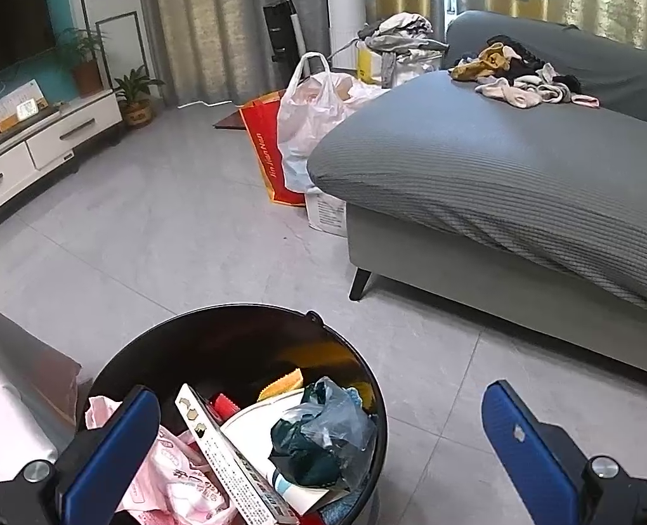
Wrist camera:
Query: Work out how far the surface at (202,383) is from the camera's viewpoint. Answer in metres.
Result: 0.336 m.
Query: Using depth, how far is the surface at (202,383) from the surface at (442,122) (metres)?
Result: 0.575 m.
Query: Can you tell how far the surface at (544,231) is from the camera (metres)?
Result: 0.473 m.
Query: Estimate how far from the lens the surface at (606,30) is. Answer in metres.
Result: 1.018 m.
